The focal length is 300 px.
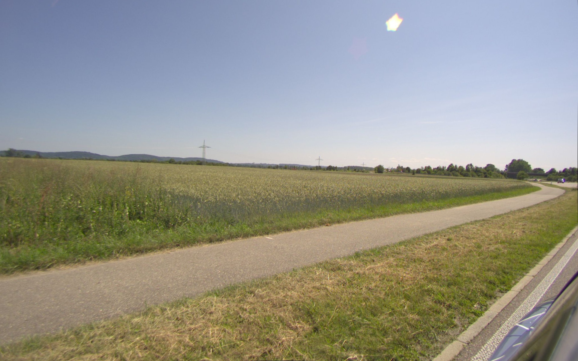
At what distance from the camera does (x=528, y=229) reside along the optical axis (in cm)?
892

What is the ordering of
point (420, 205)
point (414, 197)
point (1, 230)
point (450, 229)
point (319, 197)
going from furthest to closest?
point (414, 197), point (420, 205), point (319, 197), point (450, 229), point (1, 230)

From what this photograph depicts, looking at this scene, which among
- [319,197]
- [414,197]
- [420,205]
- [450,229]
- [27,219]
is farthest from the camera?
[414,197]

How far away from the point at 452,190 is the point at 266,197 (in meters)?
15.7

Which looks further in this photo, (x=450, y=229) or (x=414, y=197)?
(x=414, y=197)

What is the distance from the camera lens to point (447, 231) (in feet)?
28.9

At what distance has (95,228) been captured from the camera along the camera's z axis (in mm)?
6928

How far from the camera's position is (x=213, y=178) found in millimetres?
21808

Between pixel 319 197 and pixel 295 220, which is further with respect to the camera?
pixel 319 197

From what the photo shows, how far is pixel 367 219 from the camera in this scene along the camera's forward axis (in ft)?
37.8

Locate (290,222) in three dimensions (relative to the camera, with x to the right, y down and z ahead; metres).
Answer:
(0.17, 1.39, 9.54)

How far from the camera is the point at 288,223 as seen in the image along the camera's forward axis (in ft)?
29.9

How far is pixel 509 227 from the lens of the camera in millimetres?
9091

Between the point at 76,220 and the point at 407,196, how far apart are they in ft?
49.0

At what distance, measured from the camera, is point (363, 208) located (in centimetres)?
1307

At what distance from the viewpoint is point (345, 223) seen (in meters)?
10.4

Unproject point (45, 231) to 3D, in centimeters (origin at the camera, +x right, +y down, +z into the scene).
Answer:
(-579, 127, 721)

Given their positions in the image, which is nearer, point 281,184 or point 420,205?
point 420,205

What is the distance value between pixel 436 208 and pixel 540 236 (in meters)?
8.11

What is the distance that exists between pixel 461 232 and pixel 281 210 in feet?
18.3

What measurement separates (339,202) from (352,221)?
2.08 meters

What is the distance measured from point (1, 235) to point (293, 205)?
779 centimetres

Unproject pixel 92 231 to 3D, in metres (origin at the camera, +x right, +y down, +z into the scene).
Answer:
(-4.44, 1.21, 6.90)
